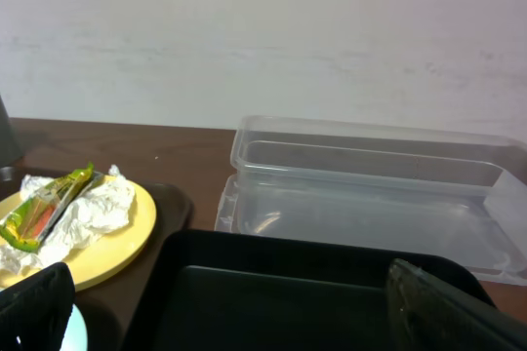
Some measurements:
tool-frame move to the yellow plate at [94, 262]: Left: 12.8 cm, down: 13.8 cm, forward: 17.4 cm
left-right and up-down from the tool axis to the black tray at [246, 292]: Right: 2.1 cm, down: 14.9 cm
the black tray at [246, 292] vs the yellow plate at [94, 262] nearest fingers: The black tray
